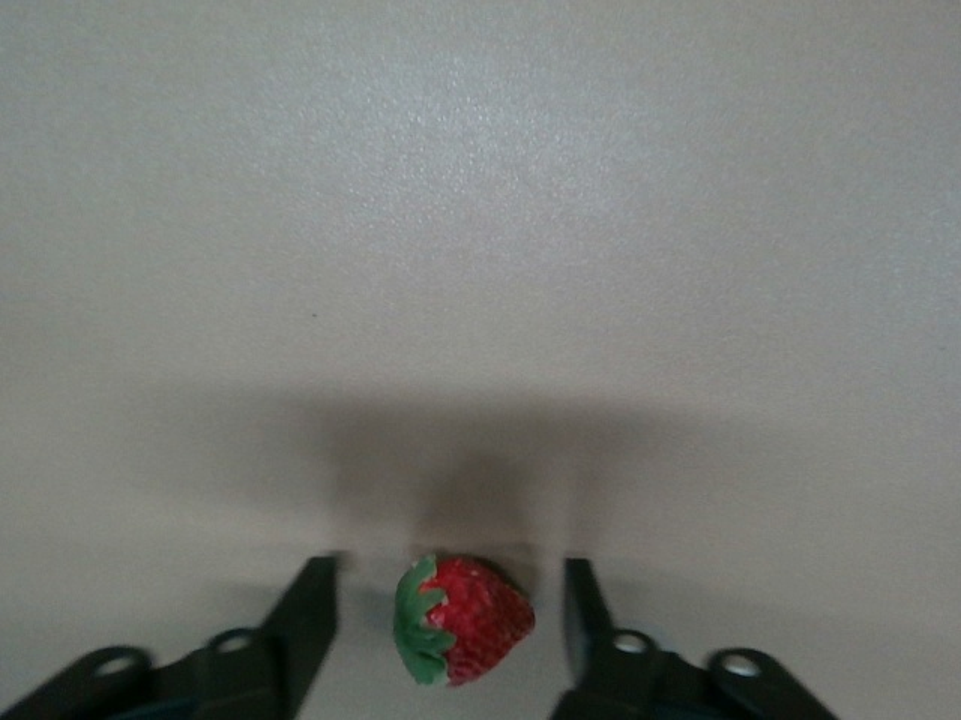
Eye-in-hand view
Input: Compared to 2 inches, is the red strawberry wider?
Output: No.
